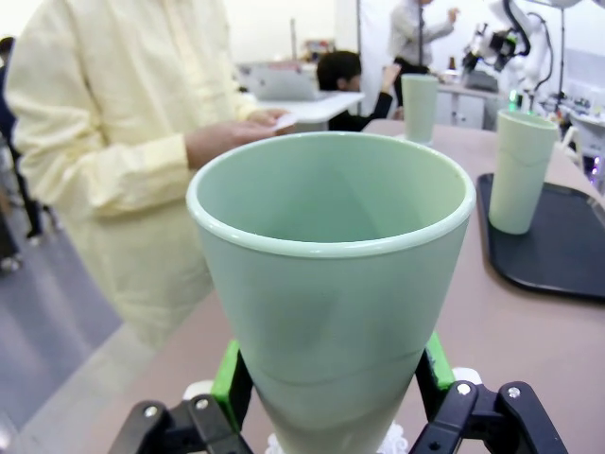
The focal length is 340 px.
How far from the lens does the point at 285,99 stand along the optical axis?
1.42m

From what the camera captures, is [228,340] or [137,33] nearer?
[228,340]

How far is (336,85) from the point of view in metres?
1.58

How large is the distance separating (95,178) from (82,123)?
0.08 metres

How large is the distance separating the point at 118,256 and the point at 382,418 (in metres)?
0.52

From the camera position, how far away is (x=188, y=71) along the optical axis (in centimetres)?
50.2

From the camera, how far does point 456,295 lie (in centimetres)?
33.3

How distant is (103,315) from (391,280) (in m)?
1.86

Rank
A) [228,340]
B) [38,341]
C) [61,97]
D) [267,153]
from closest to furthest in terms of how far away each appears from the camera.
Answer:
[267,153] < [228,340] < [61,97] < [38,341]

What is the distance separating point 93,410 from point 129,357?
309mm

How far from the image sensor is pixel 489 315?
304 millimetres

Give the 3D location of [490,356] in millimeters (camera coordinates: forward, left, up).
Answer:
(262, -166, -109)

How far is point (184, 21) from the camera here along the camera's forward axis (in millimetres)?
481

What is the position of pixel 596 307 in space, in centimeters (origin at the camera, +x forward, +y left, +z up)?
(28.2, -33.6, -8.5)

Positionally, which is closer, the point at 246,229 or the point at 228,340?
the point at 246,229

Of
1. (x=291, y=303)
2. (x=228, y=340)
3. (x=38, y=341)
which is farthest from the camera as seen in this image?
(x=38, y=341)

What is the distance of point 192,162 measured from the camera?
1.477 ft

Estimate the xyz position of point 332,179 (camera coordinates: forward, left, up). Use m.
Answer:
(0.126, -0.011, 0.020)

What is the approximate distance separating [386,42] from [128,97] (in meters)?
2.66

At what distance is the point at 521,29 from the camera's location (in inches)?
27.66

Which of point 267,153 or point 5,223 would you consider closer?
point 267,153

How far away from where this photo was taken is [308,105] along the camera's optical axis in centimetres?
130.4

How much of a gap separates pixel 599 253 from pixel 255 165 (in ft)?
1.67
